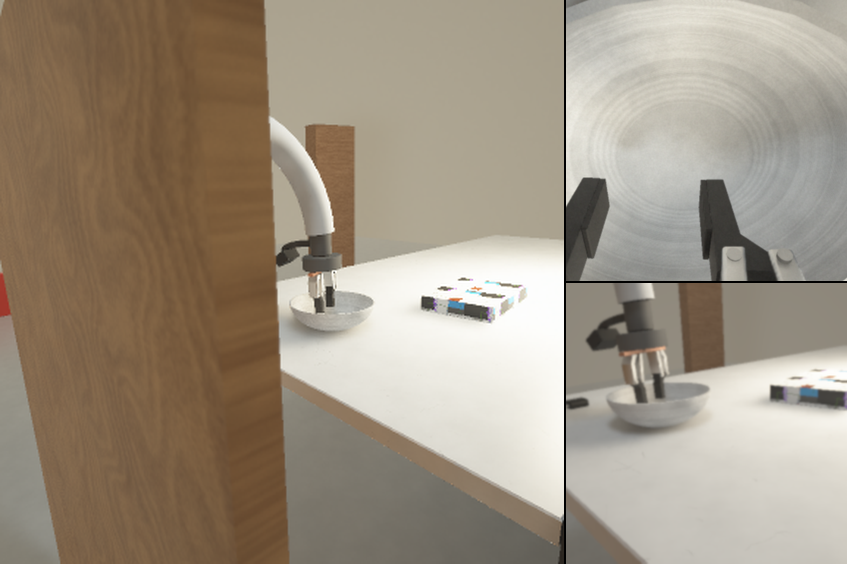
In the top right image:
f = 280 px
The bowl @ (682, 122) — depth? A rough figure will do.
=> 140 millimetres
Tell me the distance from the viewpoint to pixel (677, 140). A rough figure will do.
=> 146 millimetres
Estimate depth: pixel (720, 107). A rough figure will do.
=> 137 millimetres
